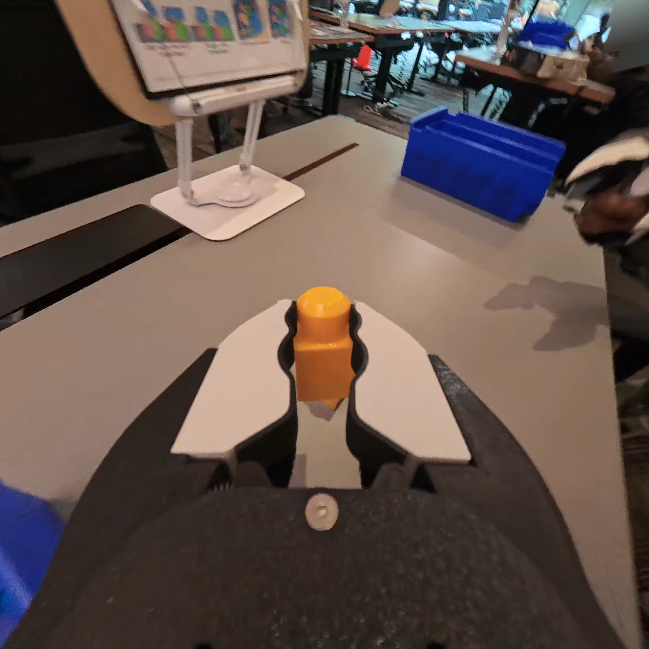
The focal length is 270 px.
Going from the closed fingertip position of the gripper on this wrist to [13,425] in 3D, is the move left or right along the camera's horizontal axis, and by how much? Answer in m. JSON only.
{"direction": "left", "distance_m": 0.255}

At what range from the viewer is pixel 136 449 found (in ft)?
0.20

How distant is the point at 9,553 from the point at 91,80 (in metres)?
1.18

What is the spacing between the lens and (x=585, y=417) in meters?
0.29

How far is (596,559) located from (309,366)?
28.8 cm

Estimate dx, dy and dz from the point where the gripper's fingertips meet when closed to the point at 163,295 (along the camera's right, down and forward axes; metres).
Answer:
(-0.193, -0.025, 0.184)

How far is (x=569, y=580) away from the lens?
45 mm

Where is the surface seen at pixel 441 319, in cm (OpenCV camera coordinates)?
(15.4, -0.6, 35.8)

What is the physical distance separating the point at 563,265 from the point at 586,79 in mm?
1684

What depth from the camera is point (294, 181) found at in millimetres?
545

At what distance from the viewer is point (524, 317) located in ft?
1.25

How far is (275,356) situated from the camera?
9.0 cm

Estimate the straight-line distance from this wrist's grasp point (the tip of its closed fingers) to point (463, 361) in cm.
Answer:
24.8

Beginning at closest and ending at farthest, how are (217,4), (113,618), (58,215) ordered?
1. (113,618)
2. (217,4)
3. (58,215)

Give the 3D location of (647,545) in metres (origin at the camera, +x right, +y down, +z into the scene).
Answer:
(0.339, 0.231, 0.285)

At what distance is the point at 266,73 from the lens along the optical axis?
367mm

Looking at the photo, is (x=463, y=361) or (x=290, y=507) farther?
(x=463, y=361)

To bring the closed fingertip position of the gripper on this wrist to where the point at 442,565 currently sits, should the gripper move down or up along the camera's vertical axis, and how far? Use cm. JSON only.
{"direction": "down", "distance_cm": 4.8}

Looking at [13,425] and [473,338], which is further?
[473,338]

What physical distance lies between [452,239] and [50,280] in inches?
22.93

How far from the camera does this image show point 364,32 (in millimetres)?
2471

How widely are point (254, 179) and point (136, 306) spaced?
0.34m

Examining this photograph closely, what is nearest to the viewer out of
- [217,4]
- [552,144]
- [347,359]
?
[347,359]

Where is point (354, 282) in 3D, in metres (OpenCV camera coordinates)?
(0.042, -0.059, 0.383)

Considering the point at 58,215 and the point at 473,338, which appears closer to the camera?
the point at 473,338

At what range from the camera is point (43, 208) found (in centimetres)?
86.1

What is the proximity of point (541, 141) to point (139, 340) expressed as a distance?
0.84m
